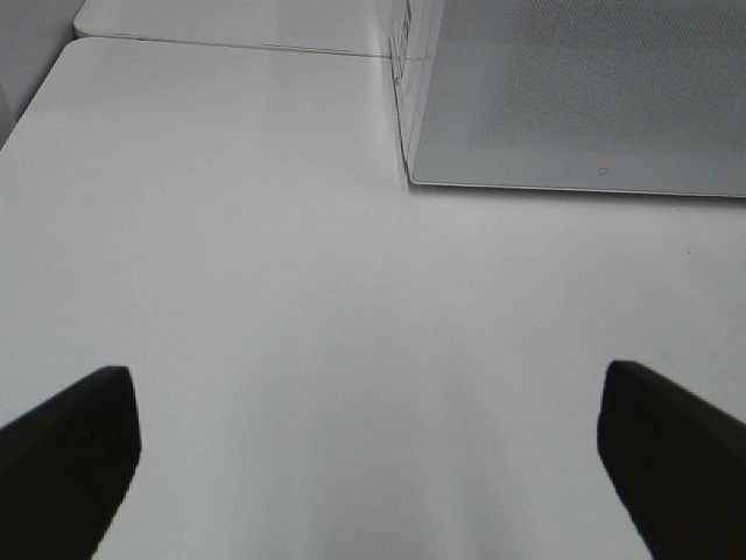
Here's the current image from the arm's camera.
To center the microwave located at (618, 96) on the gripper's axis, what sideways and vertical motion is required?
For the TCP to aim directly at the microwave, the required in-plane correction is 206mm to the right and 25mm up.

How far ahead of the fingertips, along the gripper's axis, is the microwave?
Depth-wise, along the approach, the microwave lies in front of the fingers by 381mm.

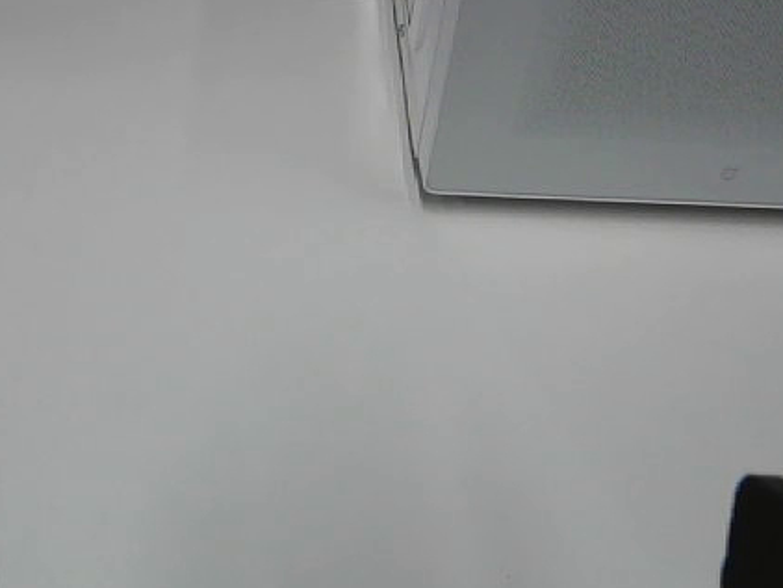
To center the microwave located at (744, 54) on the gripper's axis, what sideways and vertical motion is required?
For the TCP to aim directly at the microwave, the required in-plane correction is 200mm to the right and 26mm up.

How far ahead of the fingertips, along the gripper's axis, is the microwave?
Depth-wise, along the approach, the microwave lies in front of the fingers by 376mm.

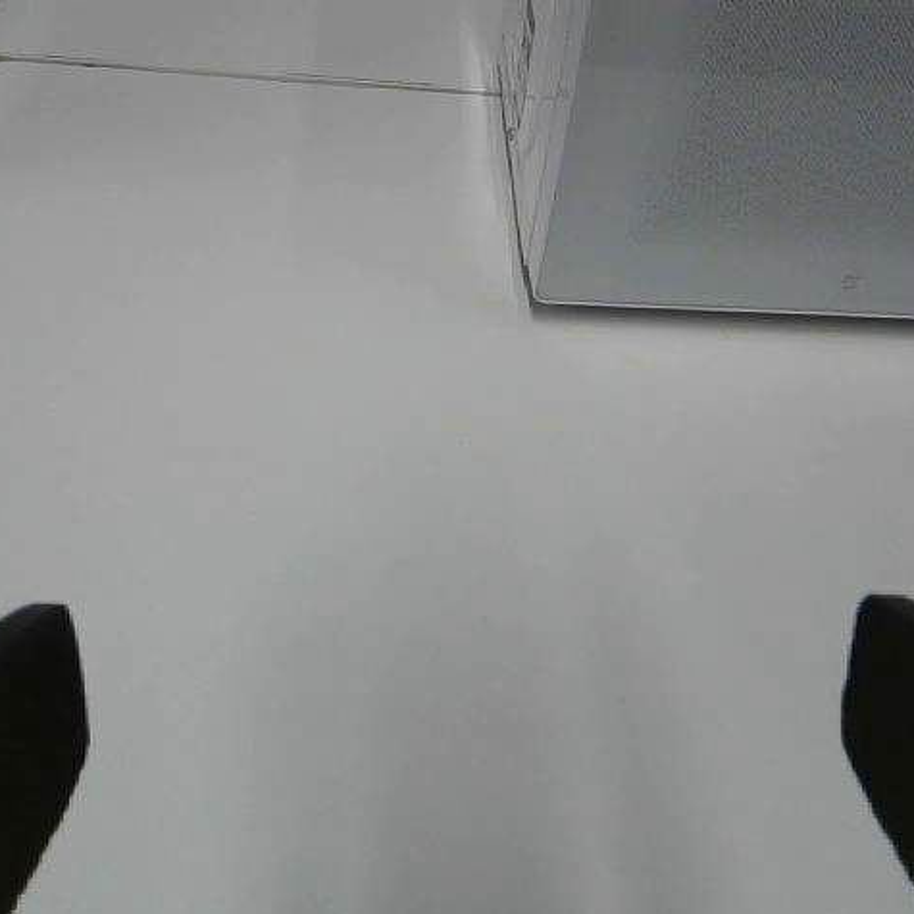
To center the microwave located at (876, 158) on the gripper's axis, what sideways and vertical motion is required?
For the TCP to aim directly at the microwave, the required in-plane correction is 206mm to the right and 25mm up.

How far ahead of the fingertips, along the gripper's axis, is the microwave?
Depth-wise, along the approach, the microwave lies in front of the fingers by 381mm.

